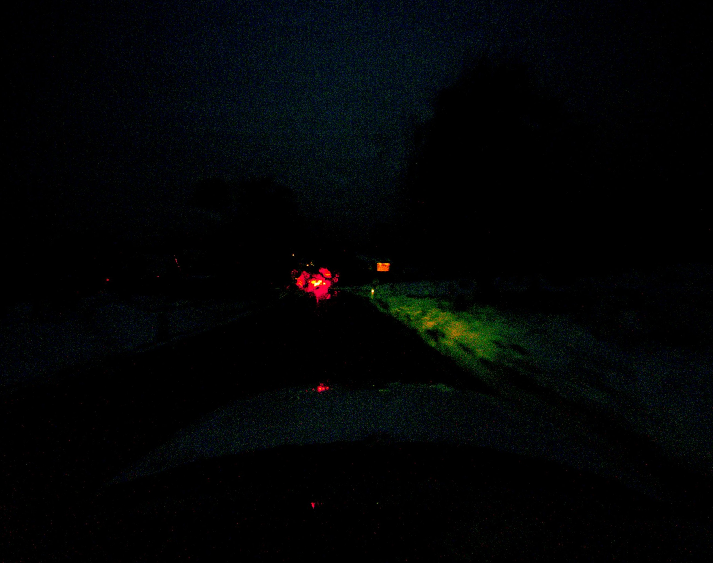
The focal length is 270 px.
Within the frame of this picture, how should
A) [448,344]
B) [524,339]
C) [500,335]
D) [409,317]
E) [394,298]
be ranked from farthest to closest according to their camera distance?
[394,298] > [409,317] > [448,344] > [500,335] > [524,339]

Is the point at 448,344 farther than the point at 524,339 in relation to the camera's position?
Yes

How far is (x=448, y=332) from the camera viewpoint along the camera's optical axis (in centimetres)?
658

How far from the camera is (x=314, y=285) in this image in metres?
44.2

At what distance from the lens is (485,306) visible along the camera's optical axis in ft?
26.7

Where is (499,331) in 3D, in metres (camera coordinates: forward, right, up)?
(5.58, 2.90, -1.07)

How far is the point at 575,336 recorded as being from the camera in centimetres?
428

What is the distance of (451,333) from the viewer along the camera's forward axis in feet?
21.1

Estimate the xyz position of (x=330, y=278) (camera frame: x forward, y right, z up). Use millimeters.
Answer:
(53932, -6321, 348)

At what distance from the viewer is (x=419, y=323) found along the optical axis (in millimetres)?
8570

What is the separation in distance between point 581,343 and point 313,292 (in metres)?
41.8

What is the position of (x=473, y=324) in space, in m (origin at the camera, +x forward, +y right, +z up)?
(6.64, 2.79, -1.09)

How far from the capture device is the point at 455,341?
19.5 ft

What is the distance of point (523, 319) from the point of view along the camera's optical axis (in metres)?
5.91

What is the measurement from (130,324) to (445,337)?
23.8m

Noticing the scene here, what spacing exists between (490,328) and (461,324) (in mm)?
1038

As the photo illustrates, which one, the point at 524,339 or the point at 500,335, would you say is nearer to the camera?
the point at 524,339

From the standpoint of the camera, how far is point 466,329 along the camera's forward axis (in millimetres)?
6295

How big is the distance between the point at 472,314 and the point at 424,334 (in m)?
1.66

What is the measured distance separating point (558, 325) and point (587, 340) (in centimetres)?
88

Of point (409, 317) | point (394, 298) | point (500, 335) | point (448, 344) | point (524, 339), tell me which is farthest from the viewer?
point (394, 298)

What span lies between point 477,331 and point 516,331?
82 cm

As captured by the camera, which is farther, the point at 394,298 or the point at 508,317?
the point at 394,298
